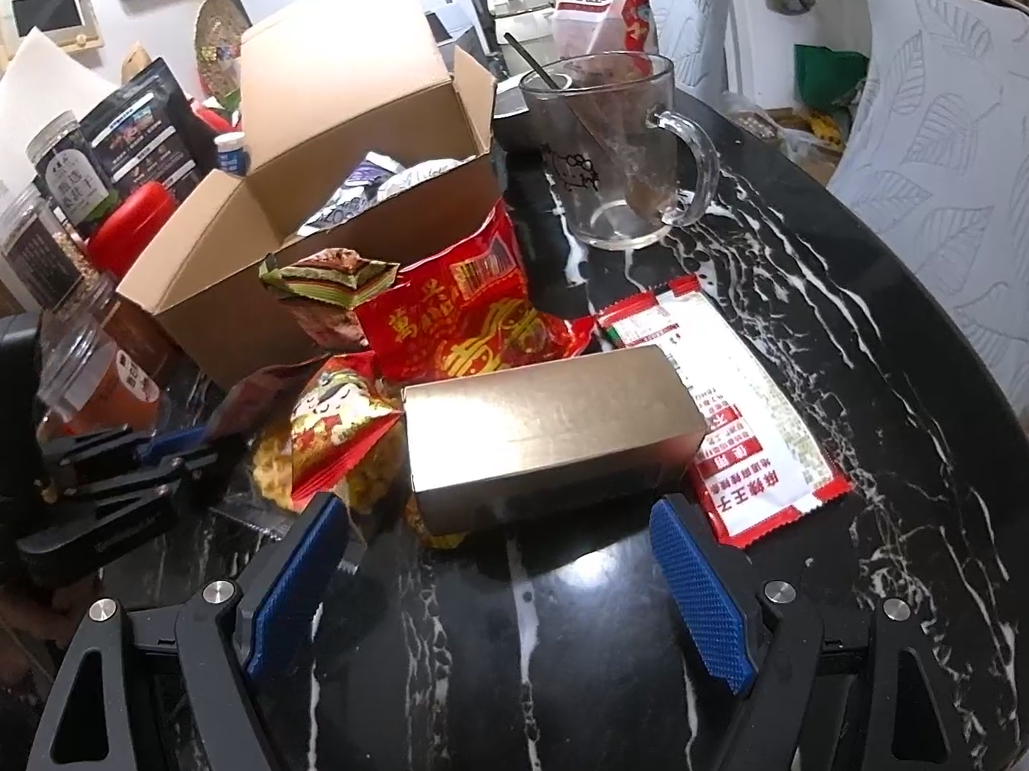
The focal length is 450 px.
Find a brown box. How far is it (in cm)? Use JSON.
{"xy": [506, 446], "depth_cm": 14.0}
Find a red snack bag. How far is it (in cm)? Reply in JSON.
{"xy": [457, 313], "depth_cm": 18.8}
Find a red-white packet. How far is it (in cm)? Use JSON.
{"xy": [759, 469], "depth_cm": 15.1}
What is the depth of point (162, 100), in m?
0.32
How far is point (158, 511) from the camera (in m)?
0.15
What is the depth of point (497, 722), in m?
0.13
